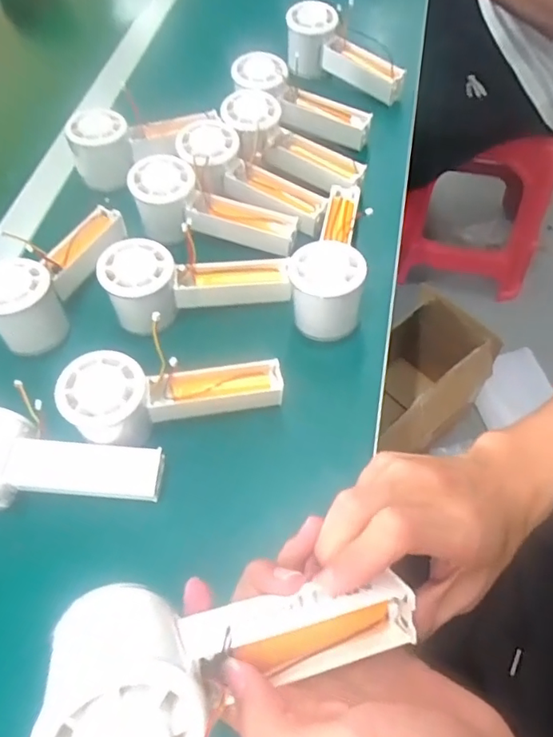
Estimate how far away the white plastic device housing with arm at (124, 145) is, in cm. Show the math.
Edges: (72, 116), (215, 119)
Actual size ~ 14.5 cm
Size in the image = sqrt((215 - 72)**2 + (119 - 116)**2) = 143 px
Focal length ~ 530 px
Distance = focal length * actual size / size in the image = 530 * 14.5 / 143 = 53.7 cm
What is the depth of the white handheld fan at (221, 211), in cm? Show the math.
Edges: (127, 173), (289, 255)
Actual size ~ 16.1 cm
Size in the image = sqrt((289 - 127)**2 + (255 - 173)**2) = 182 px
Distance = focal length * actual size / size in the image = 530 * 16.1 / 182 = 46.9 cm
